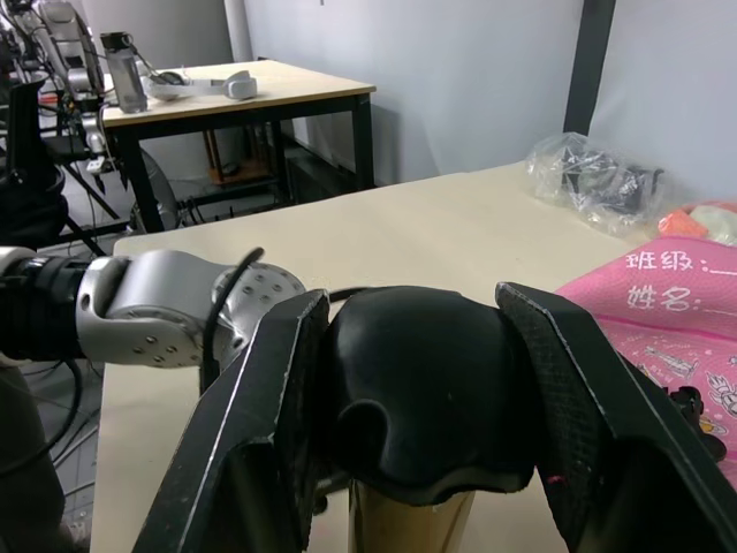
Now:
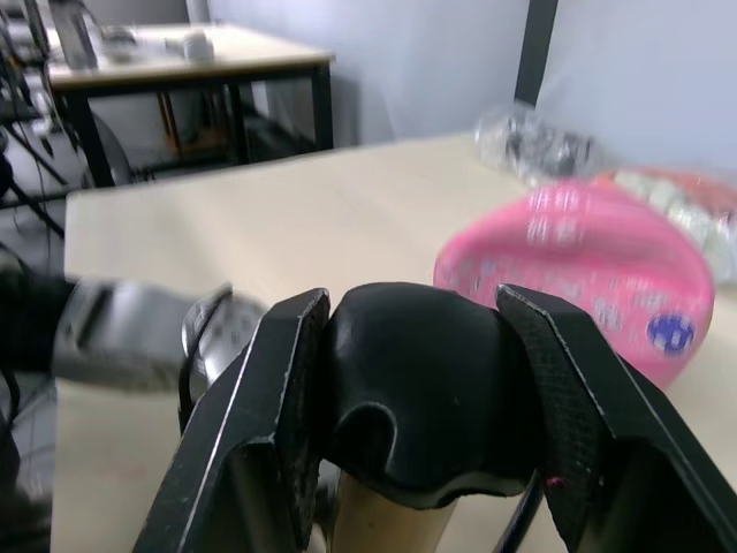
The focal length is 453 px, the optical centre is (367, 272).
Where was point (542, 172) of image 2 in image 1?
[606, 206]
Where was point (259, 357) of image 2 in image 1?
on the gripper
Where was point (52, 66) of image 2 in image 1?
[105, 108]
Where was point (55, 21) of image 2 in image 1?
[110, 66]
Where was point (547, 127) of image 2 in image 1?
[608, 156]
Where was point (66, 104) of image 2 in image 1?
[117, 142]
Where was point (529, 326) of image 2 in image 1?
on the gripper
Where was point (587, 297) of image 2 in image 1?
[706, 379]
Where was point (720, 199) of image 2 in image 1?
out of view
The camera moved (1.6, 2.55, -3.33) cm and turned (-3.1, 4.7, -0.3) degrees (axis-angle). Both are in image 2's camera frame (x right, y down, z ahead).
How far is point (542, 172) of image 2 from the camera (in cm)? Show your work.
In image 1: (606, 206)
Lens distortion: small
Without the rotation = (606, 206) rotated by (3.1, -4.7, 0.3) degrees = (563, 185)
Parallax in x = 563 - 542 = 21 px
Pixels from centre = 563 - 367 = 196 px
Depth = (focal length * move right - pixels from centre * move ahead) / parallax = (453 * 1.6 - 196 * (-3.33)) / 21 = (724.8 - (-652.68)) / 21 = 1377.48 / 21 = 65.6 cm
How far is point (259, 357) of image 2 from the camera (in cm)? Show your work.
In image 1: it moves with the camera, so can't triangulate
Depth ~ 6.7 cm
